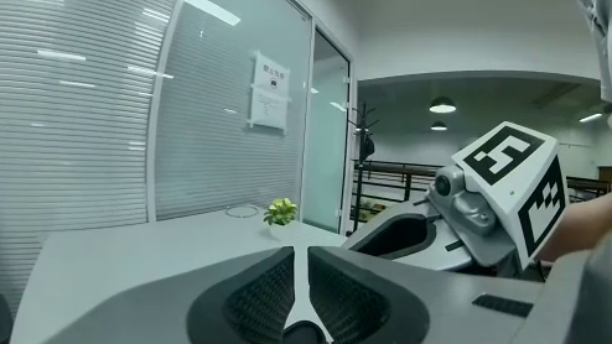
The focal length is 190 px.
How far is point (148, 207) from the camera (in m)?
0.657
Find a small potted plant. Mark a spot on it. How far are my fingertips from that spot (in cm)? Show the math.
Where the fingertips would meet: at (312, 243), depth ≈ 11.0 cm
Small potted plant: at (280, 214), depth ≈ 66.9 cm
Forward = object depth − fingertip depth = 66.9 − 11.0 = 55.9 cm
Right of the fingertips ≈ -7.7 cm
Down from the fingertips ≈ 15.6 cm
Straight-line distance = √(forward² + right² + down²) = √(55.9² + (-7.7)² + 15.6²) = 58.5 cm
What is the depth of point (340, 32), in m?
1.892
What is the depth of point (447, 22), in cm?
162.0
